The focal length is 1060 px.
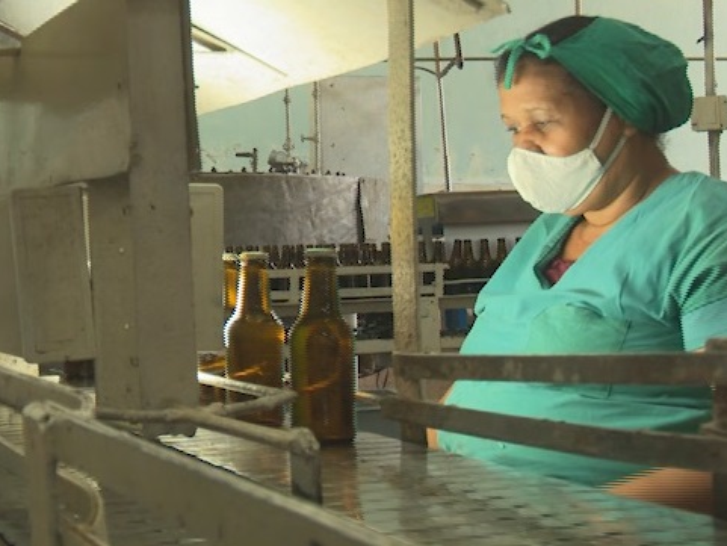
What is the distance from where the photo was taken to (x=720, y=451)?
2.74 feet

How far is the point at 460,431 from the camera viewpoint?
115 cm

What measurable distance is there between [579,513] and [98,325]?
1.61 feet

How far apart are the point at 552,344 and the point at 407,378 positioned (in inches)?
6.9

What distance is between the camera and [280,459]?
118 cm

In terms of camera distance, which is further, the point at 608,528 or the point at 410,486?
the point at 410,486

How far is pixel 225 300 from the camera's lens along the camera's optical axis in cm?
157

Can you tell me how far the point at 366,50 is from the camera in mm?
1760

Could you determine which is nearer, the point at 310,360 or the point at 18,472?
the point at 18,472

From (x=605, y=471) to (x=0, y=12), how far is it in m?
1.35

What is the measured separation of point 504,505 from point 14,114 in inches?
32.6

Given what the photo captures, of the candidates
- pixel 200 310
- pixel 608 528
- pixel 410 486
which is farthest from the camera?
pixel 200 310

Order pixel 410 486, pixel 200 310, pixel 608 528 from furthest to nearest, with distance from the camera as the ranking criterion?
pixel 200 310
pixel 410 486
pixel 608 528

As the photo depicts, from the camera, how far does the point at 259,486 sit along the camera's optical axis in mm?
530

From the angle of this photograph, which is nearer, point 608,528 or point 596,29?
point 608,528

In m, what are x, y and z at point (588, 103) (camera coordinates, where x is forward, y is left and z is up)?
(1.34, -0.29, 0.22)

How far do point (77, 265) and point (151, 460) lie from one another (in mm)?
602

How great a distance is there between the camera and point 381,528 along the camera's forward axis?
82 centimetres

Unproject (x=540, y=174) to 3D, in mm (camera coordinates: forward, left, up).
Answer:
(1408, -237, 132)

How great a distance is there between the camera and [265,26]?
1.82m

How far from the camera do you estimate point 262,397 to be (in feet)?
3.52

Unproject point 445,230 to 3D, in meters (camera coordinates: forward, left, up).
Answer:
(4.21, -0.33, 0.17)

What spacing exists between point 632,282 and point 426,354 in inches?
9.8
